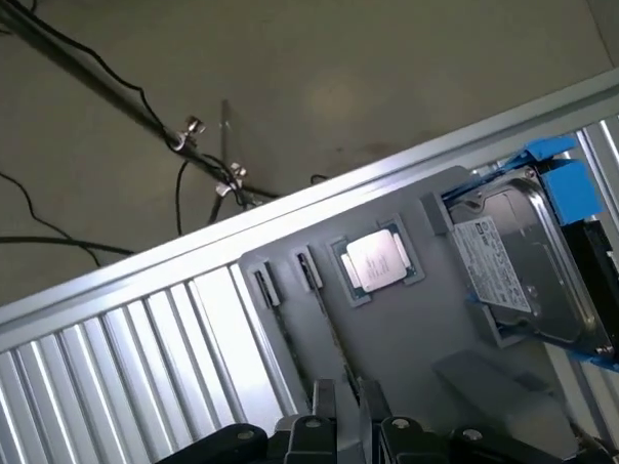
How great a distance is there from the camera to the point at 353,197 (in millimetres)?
349

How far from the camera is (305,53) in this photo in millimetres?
1281

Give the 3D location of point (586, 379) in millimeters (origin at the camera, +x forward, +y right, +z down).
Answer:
(326, 231, 123)

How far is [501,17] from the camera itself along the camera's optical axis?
1.271 metres

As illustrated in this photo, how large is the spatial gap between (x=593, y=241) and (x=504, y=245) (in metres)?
0.052

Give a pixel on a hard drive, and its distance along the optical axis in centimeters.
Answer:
(520, 267), 22.2 centimeters

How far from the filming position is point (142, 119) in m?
0.420

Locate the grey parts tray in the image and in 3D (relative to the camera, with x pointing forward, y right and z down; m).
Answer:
[407, 344], at (0.325, 0.080, 0.092)

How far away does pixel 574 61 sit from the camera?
1.243 m

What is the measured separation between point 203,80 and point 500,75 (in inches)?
36.59

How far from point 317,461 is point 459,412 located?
280 millimetres

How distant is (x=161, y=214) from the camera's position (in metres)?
1.223

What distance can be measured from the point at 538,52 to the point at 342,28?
0.617m

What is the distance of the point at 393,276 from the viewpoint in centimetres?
31.7

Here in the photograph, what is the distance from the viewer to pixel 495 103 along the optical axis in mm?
1236

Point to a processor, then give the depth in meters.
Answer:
(375, 261), 0.318 meters

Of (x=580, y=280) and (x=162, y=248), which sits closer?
(x=580, y=280)

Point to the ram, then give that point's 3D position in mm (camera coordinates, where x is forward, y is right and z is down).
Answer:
(327,314), at (324, 15, 67)

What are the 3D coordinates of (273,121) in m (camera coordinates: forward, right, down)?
(1.258, -0.112, -0.342)
